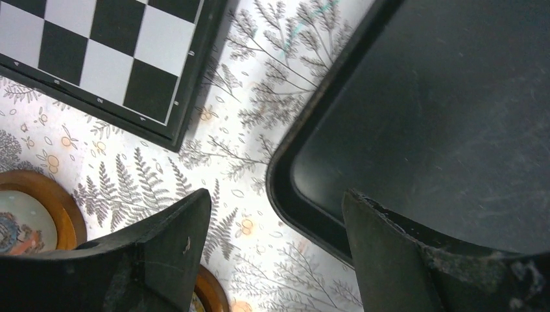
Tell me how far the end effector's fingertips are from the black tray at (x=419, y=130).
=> 11.5 cm.
